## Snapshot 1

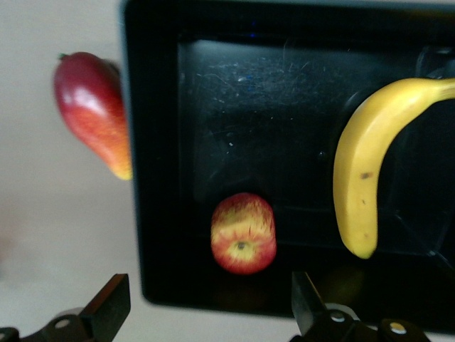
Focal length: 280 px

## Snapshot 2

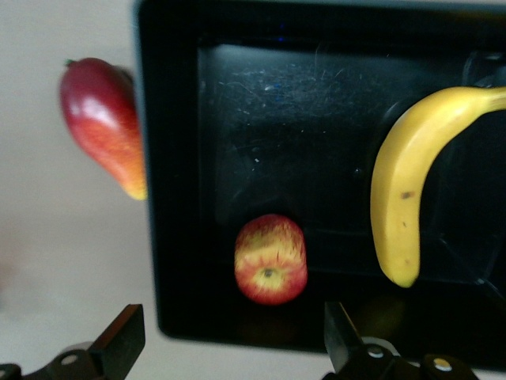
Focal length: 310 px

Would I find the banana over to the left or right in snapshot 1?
right
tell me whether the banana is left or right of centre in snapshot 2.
right
